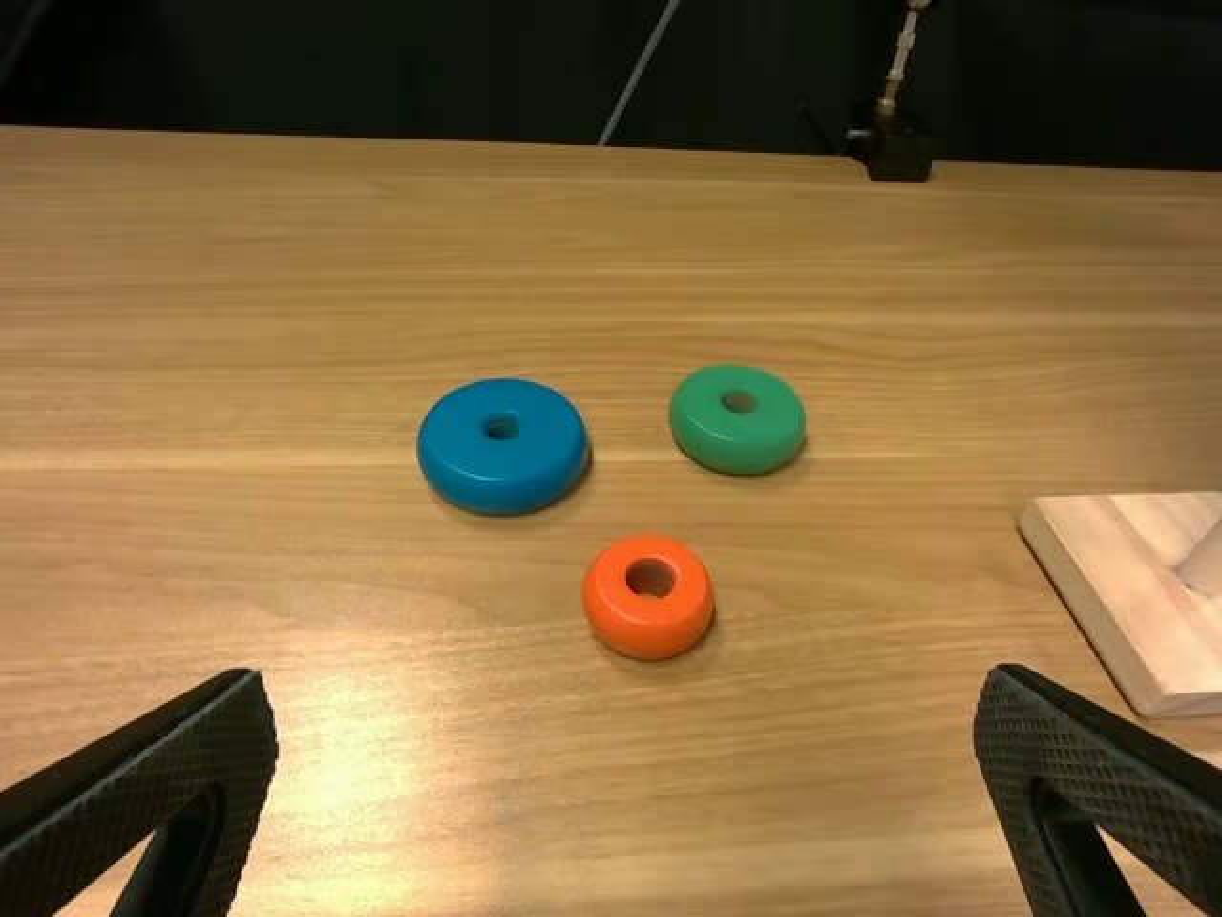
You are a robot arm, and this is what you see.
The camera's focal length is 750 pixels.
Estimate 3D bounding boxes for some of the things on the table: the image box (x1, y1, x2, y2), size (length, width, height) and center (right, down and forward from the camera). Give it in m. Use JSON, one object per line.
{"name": "orange ring", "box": [582, 535, 714, 659], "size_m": [0.039, 0.039, 0.020], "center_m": [0.011, 0.049, 0.247]}
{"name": "blue ring", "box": [416, 378, 588, 516], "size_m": [0.063, 0.060, 0.019], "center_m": [-0.042, -0.002, 0.298]}

